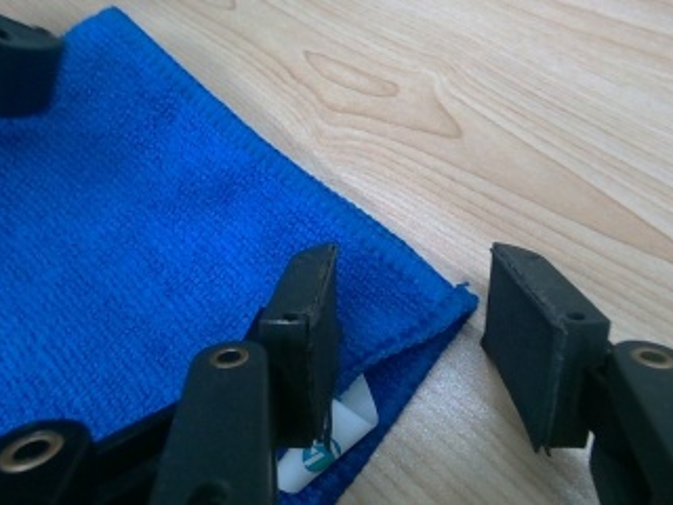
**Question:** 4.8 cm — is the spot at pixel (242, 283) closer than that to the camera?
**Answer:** no

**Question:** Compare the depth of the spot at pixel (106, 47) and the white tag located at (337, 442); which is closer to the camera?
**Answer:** the white tag located at (337, 442)

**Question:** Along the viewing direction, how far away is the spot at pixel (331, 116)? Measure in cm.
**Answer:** roughly 14.2 cm

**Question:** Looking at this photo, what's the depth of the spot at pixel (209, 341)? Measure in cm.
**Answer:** roughly 9.6 cm

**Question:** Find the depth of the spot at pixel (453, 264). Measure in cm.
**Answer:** roughly 11.6 cm

